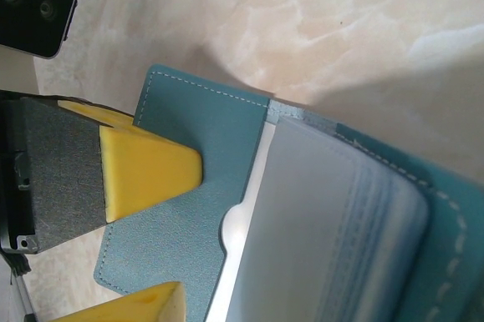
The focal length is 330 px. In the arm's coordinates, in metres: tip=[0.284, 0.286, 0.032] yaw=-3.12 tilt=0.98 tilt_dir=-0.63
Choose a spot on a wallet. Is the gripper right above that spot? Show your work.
Wallet: pixel (191, 228)
Spot straight below the gripper: (298, 284)
Error right in the image ≈ -0.046 m
Error up in the image ≈ 0.016 m
Image right, in the arm's axes = (cos(yaw), sin(yaw)) = (cos(-3.12), sin(-3.12)) = (-1.000, -0.022)
Image up, in the arm's axes = (-sin(yaw), cos(yaw)) = (0.022, -1.000)
Move = error right * image right + error up * image up = -0.046 * (-1.000, -0.022) + 0.016 * (0.022, -1.000) = (0.046, -0.015) m
Target = tip + move = (0.284, 0.286) + (0.046, -0.015) = (0.330, 0.271) m
Length of the move = sqrt(0.046^2 + (-0.015)^2) = 0.048 m
Lined up (within 0.02 m)? 0.048 >= 0.02, so no
